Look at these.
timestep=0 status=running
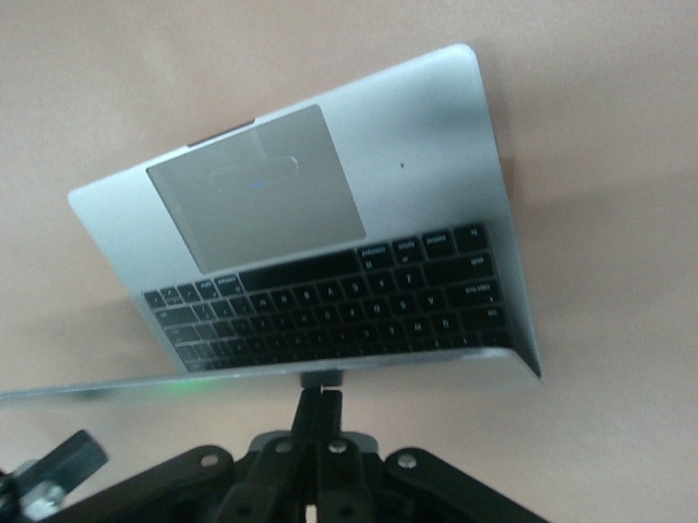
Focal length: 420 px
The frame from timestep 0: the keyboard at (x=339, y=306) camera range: 0.294 metres
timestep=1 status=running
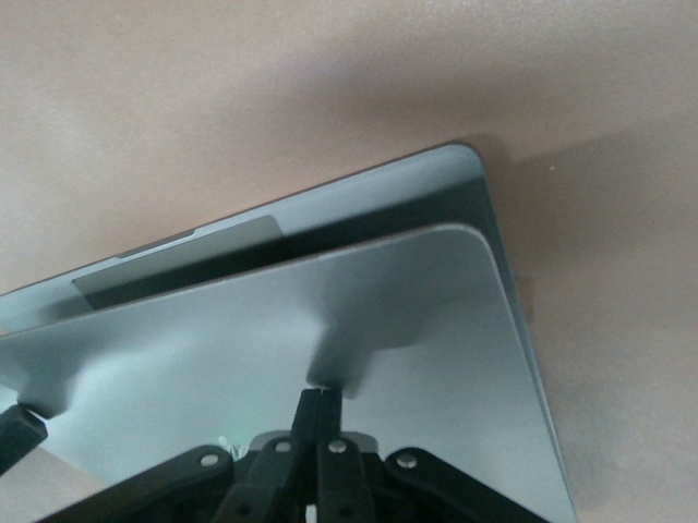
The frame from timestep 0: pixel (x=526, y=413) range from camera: 0.300 metres
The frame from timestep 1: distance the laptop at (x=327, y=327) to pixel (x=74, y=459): 0.229 metres
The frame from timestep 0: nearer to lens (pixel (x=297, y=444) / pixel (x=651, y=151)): pixel (x=297, y=444)
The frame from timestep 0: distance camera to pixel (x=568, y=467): 0.313 metres
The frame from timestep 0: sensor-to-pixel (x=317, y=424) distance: 0.132 metres
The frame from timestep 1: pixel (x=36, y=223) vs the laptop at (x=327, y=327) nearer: the laptop at (x=327, y=327)
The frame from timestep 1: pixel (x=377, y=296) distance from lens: 0.136 metres
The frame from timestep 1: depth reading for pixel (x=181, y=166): 0.185 metres
